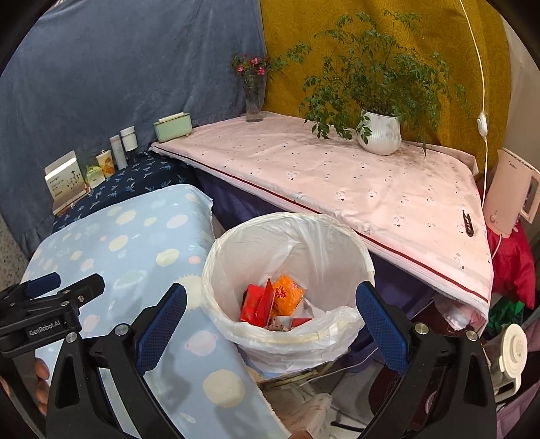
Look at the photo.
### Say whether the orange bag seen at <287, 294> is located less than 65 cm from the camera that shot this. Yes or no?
Yes.

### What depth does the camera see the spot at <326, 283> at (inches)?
16.1 in.

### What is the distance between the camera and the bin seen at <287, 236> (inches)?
16.1 in.

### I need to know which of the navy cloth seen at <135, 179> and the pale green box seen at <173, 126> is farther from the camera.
The pale green box.

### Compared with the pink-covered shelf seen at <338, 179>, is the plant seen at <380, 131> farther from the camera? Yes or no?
Yes.

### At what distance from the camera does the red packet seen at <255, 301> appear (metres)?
0.390 m.

